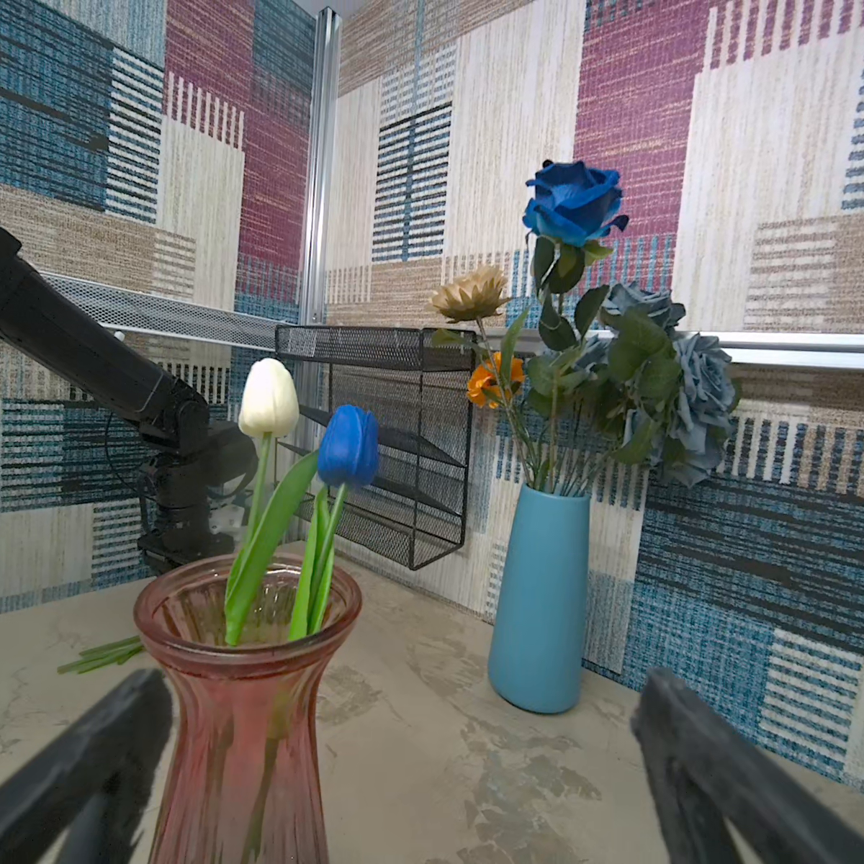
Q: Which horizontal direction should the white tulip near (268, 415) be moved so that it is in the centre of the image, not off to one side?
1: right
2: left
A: 1
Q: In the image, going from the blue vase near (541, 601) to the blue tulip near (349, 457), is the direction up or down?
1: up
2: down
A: 1
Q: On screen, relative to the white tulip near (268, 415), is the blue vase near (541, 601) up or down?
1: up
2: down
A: 2
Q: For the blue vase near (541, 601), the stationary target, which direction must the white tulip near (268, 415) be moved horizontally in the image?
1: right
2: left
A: 1
